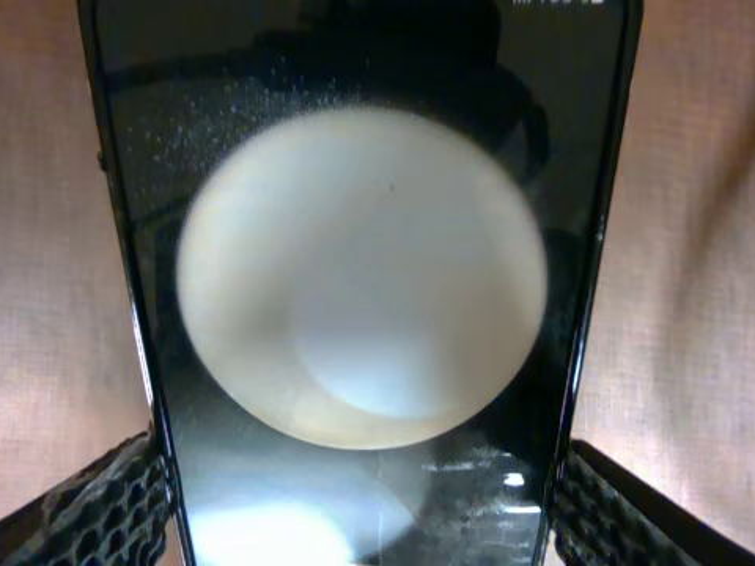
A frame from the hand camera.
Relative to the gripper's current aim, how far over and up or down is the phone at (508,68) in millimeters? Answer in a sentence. That's 20 millimetres to the right and 68 millimetres up.
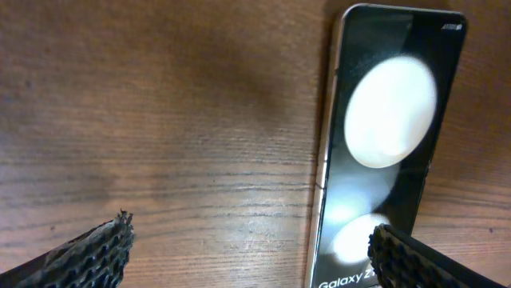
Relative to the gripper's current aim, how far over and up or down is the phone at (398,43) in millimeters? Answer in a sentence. That's 65 millimetres to the right and 62 millimetres up.
